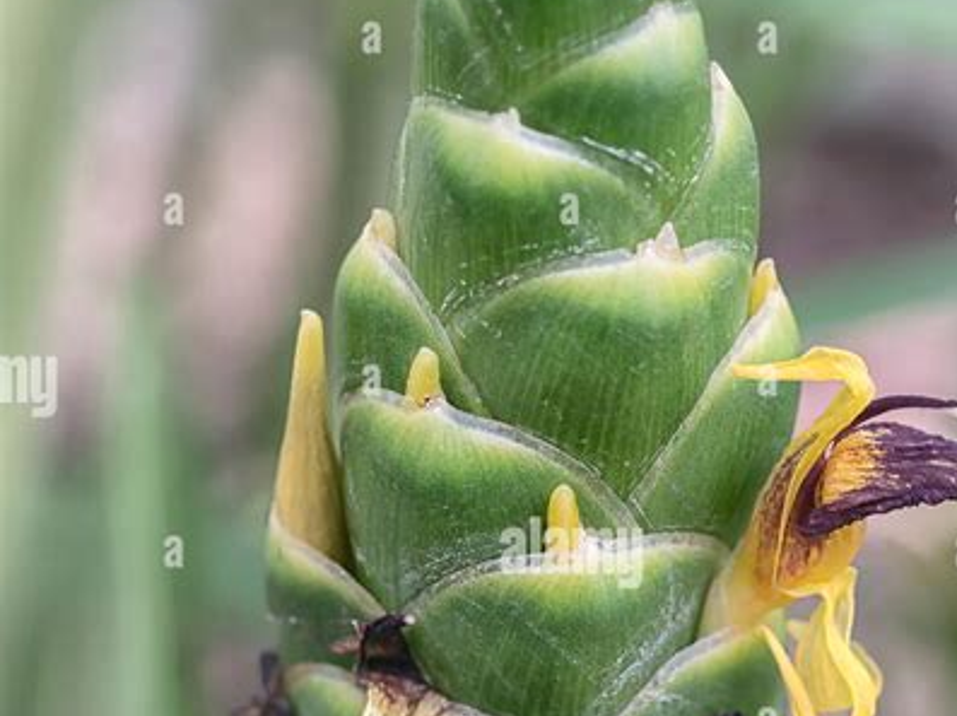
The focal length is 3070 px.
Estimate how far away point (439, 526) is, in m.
0.142
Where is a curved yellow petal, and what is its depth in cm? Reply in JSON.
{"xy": [823, 425], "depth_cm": 14.4}
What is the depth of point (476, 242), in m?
0.139
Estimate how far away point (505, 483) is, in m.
0.141
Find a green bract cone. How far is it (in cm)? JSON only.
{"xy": [512, 637], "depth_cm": 14.3}
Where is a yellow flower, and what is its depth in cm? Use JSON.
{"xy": [832, 531], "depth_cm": 14.4}
